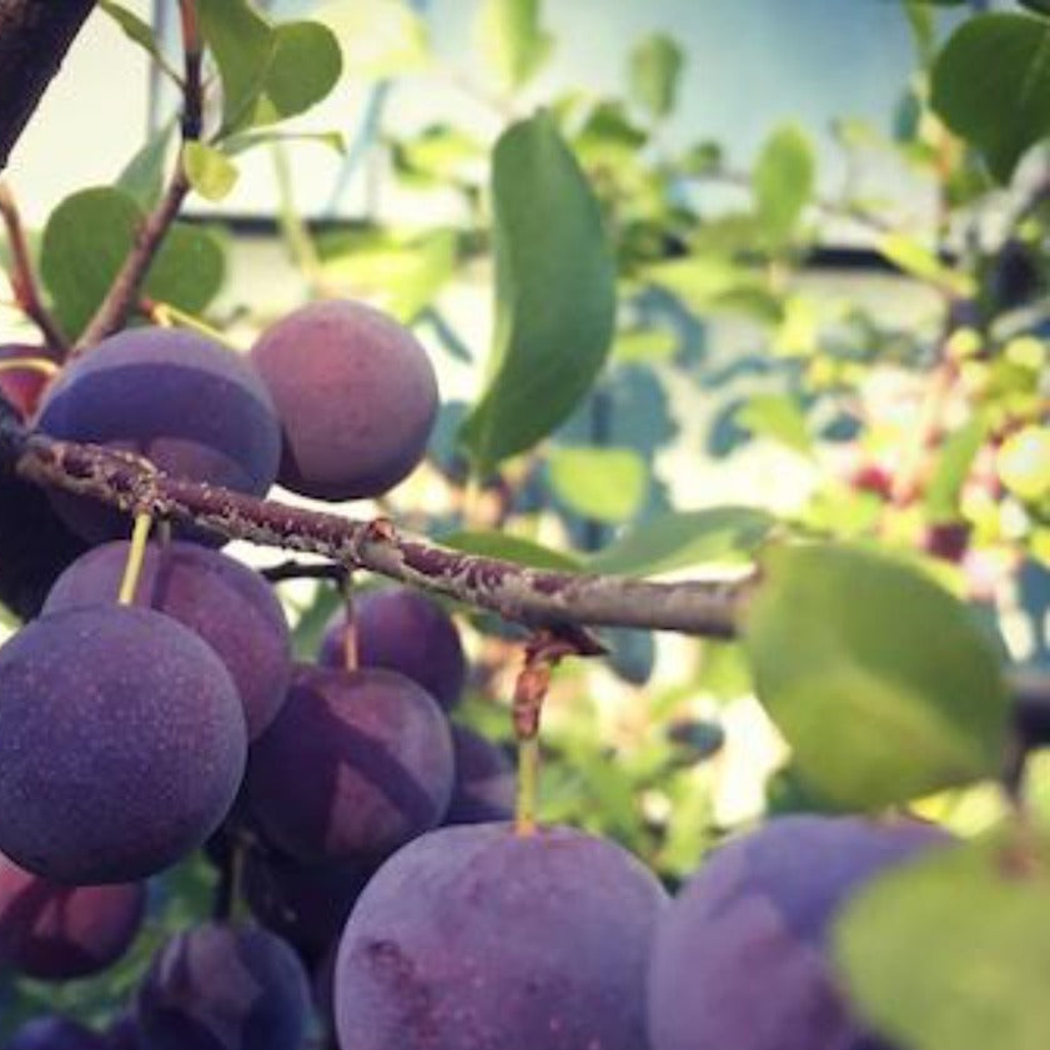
camera-to-green leaf located at (542, 292) distance	32.9 cm
camera range to the small unripe plum located at (503, 999)	19.1 cm
max dimension of the green leaf located at (542, 292)	5.1 cm
